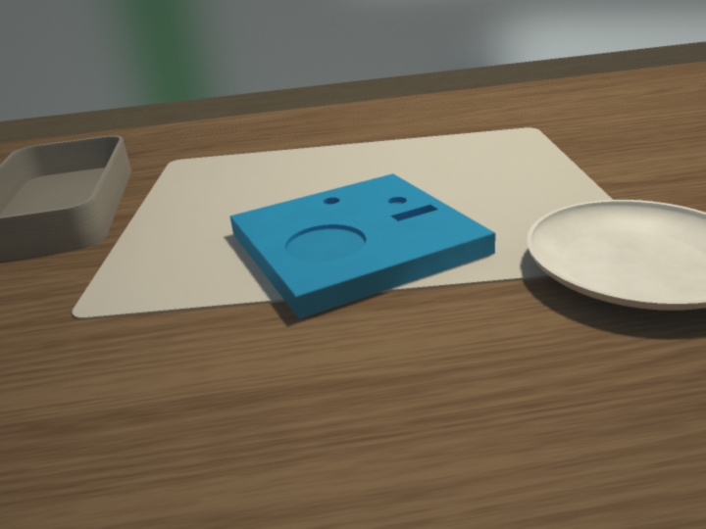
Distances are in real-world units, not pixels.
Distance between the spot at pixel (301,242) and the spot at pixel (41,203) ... 0.283 m
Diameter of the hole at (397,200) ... 0.014 m
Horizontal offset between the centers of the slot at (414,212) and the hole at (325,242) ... 0.072 m
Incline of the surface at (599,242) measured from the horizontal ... 0 deg
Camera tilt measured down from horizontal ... 29 deg
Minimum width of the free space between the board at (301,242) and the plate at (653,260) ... 0.020 m
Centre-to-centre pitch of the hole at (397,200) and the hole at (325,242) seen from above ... 0.079 m
